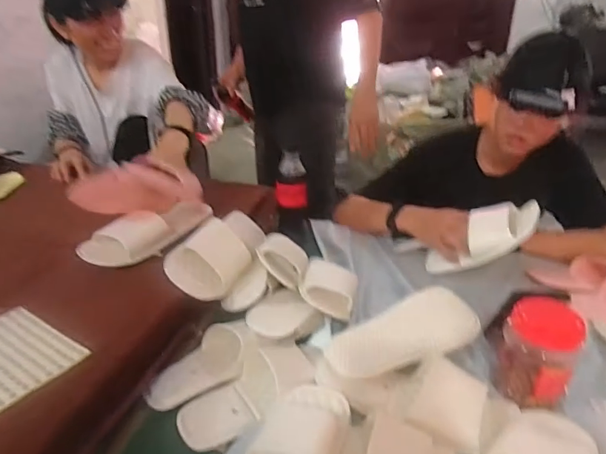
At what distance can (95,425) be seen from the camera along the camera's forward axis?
52.9 centimetres

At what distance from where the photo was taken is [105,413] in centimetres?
54.5

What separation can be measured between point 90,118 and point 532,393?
4.099 ft

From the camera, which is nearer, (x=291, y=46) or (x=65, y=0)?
(x=65, y=0)

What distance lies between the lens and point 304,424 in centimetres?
57.6

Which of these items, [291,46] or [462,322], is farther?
[291,46]

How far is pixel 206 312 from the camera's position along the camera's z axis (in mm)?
806

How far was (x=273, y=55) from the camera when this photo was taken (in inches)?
58.58

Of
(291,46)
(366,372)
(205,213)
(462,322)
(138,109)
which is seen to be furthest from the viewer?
(291,46)

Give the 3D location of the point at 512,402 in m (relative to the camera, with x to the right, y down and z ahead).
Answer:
(0.285, 0.238, 0.635)

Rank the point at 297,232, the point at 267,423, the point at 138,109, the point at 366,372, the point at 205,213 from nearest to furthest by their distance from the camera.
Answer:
the point at 267,423
the point at 366,372
the point at 205,213
the point at 297,232
the point at 138,109

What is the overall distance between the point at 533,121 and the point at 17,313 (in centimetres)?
105.6

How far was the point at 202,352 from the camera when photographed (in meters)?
0.695

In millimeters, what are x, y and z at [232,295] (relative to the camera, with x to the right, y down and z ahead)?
(-118, 115, 777)

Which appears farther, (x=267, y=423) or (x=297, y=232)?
(x=297, y=232)

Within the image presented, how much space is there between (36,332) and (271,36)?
3.891ft

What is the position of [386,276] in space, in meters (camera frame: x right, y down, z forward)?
(0.165, 0.097, 0.918)

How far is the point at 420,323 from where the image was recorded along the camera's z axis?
0.718 meters

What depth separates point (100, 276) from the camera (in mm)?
882

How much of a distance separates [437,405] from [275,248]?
0.373 m

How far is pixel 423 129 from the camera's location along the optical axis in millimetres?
1971

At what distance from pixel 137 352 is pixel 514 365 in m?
0.514

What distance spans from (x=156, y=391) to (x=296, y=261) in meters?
0.327
